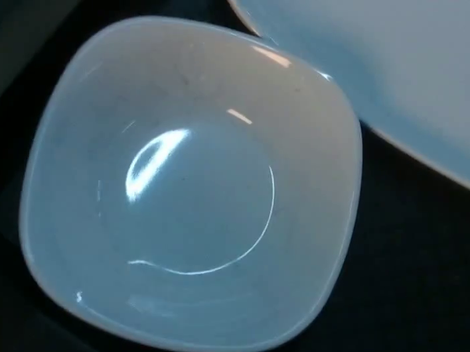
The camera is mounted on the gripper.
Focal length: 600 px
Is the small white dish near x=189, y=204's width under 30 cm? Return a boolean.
true
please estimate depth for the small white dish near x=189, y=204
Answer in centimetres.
25.5
